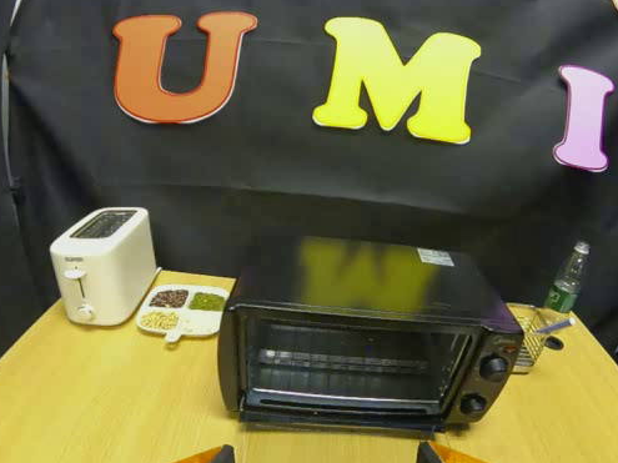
Input: Between point 488,451 and point 552,45, which is nearer the lens? Tell me briefly.
Output: Looks like point 488,451.
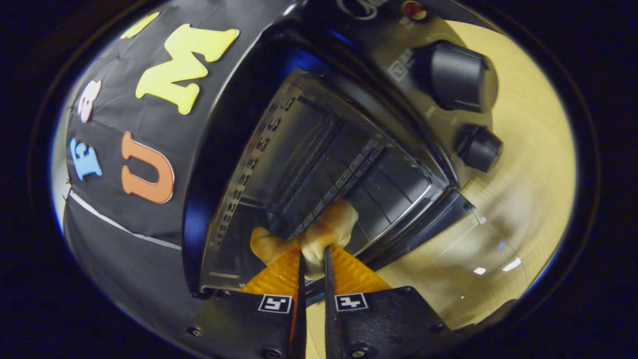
Input: Between point 365,211 and point 174,165, which is nearer the lens? Tell me briefly.
Output: Looks like point 365,211.
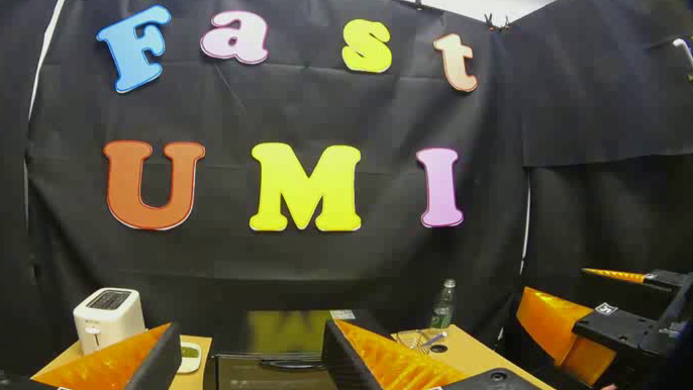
Input: Between the bottle at 442,305 and the electric oven at 278,382, which is nearer the lens? Tell me briefly.
Output: Looks like the electric oven.
